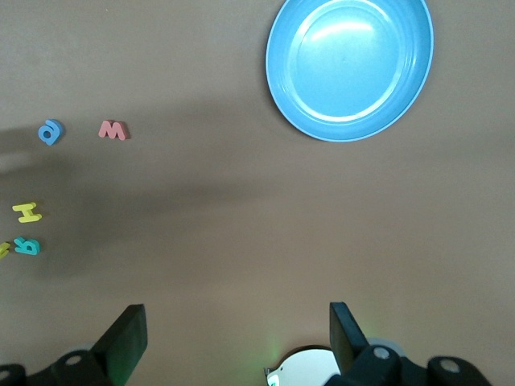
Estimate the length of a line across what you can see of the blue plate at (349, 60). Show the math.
Real size ≈ 19.2 cm
Edges: (266, 70), (428, 70)
Apparent size = 428 - 266 = 162 px
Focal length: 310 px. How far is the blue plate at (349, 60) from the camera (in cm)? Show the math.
Depth = focal length · real size / apparent size = 310 · 19.2 / 162 = 36.7 cm
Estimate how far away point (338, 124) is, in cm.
40.9
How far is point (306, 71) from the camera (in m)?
0.387
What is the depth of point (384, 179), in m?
0.452
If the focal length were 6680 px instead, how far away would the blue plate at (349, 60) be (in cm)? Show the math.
Depth = focal length · real size / apparent size = 6680 · 19.2 / 162 = 791.7 cm
